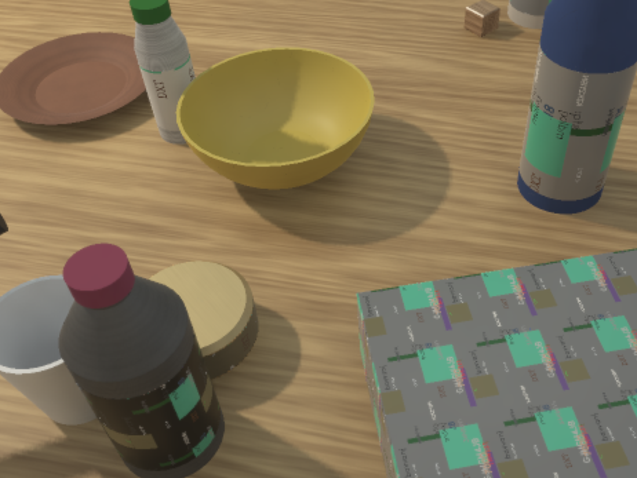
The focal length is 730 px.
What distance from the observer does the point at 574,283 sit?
1.442 ft

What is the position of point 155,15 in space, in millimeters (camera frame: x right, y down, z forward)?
(-127, -174, 587)

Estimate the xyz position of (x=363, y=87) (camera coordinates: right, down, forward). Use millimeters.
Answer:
(38, -128, 622)

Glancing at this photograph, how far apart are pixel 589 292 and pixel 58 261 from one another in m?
0.392

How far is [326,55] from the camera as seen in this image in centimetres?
64.8

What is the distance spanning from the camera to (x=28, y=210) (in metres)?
0.623

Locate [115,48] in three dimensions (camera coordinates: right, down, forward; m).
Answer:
(-0.206, -0.193, 0.766)

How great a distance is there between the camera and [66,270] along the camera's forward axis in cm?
35.2

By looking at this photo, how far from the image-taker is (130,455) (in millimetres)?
424

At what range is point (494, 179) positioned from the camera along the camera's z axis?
0.606 meters

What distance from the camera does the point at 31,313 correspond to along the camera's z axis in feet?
1.547

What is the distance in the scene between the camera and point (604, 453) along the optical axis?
1.187ft

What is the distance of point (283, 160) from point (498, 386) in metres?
0.312

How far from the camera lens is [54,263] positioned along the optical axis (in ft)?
1.897
